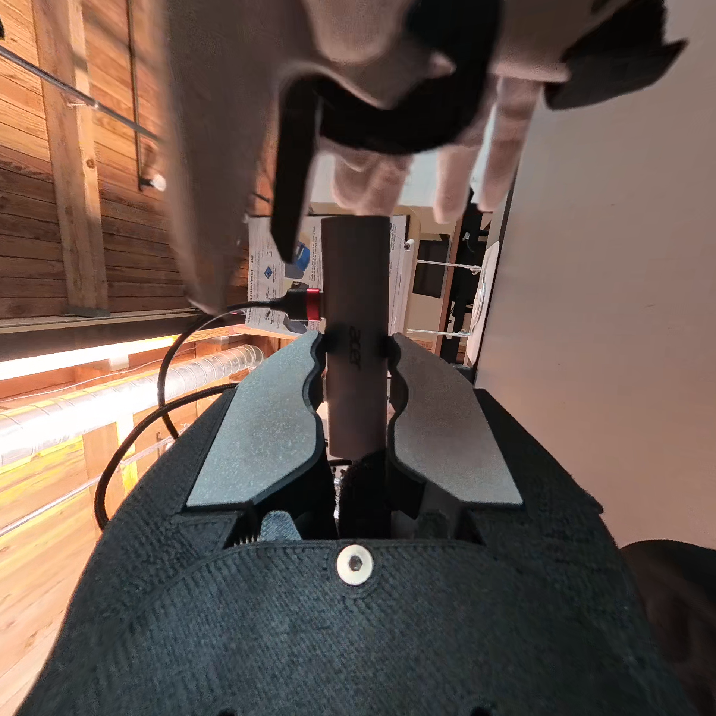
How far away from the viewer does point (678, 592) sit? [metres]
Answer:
Depth: 0.088 m.
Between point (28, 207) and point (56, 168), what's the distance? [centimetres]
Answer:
I'd say 33.4 cm.
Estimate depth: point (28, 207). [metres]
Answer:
Roughly 1.969 m.
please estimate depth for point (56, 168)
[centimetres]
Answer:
About 204.2 cm.
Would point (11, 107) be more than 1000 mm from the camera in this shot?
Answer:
Yes.
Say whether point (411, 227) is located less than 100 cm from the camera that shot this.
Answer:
Yes.
